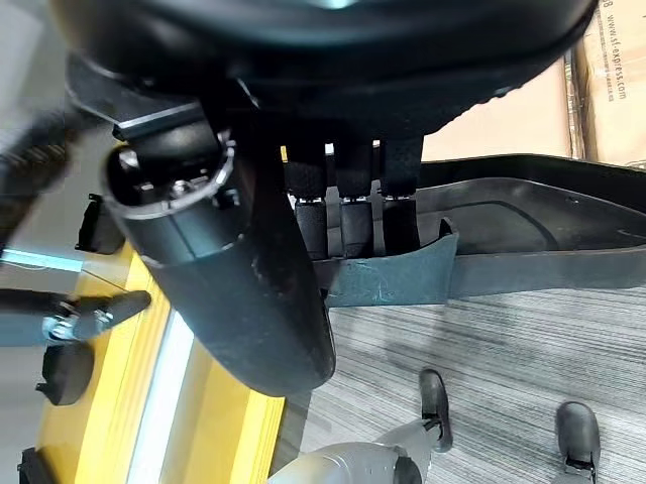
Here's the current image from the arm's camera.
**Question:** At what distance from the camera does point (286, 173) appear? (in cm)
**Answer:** About 10.7 centimetres.

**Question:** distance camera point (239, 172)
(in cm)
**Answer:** 5.5 centimetres from the camera.

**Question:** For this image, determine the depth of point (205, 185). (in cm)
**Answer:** Its depth is about 5.3 centimetres.

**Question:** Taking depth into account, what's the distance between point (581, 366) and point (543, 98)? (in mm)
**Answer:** It comes to 494 millimetres.

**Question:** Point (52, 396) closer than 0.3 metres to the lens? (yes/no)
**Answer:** no

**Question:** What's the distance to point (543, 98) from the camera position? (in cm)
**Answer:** Roughly 43.0 centimetres.

